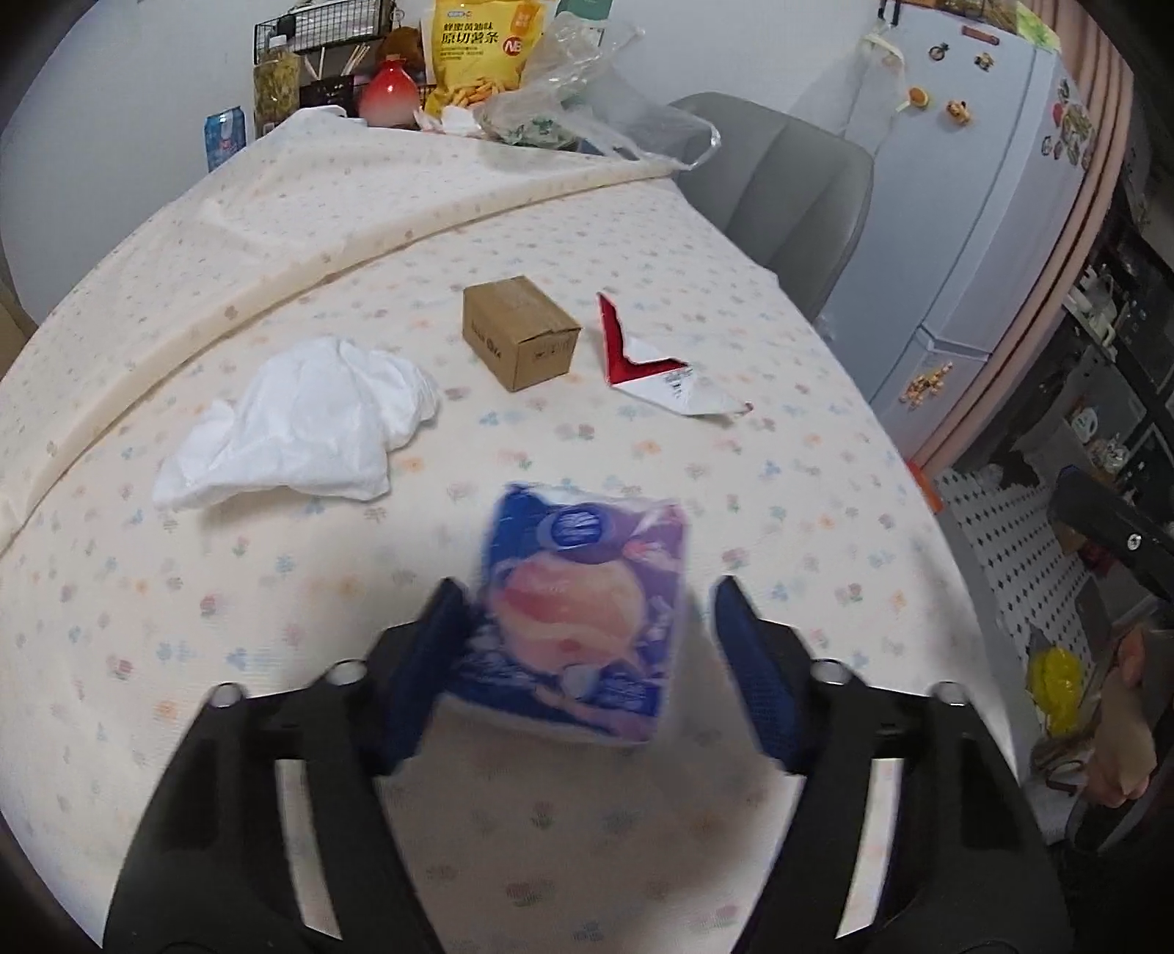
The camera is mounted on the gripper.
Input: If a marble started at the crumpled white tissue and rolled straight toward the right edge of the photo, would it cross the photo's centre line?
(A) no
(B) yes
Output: B
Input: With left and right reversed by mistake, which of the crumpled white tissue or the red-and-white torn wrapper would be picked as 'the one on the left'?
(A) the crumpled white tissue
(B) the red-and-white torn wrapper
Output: B
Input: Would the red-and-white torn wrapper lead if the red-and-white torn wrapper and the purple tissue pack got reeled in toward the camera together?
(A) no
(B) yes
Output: A
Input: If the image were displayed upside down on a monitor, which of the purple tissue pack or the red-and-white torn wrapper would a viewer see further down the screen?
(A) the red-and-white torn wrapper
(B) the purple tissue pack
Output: A
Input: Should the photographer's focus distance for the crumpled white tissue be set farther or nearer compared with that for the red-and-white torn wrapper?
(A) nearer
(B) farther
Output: A
